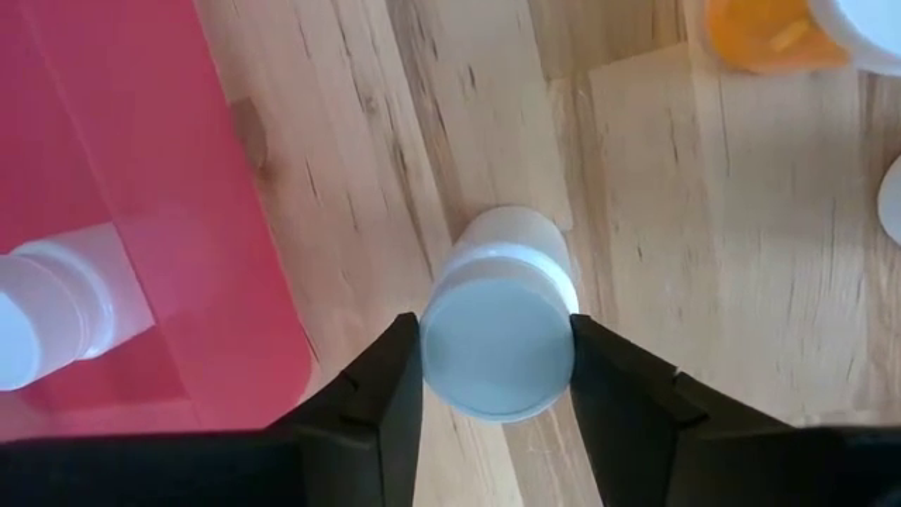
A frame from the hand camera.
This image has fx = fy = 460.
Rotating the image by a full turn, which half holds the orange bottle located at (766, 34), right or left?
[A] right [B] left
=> A
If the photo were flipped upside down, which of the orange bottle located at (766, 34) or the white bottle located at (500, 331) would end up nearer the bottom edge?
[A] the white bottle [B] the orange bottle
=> B
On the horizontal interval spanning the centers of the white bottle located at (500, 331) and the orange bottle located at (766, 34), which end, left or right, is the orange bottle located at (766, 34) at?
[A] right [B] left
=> A
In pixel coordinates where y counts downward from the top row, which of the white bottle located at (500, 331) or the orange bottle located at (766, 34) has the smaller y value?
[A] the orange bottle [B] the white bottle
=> A
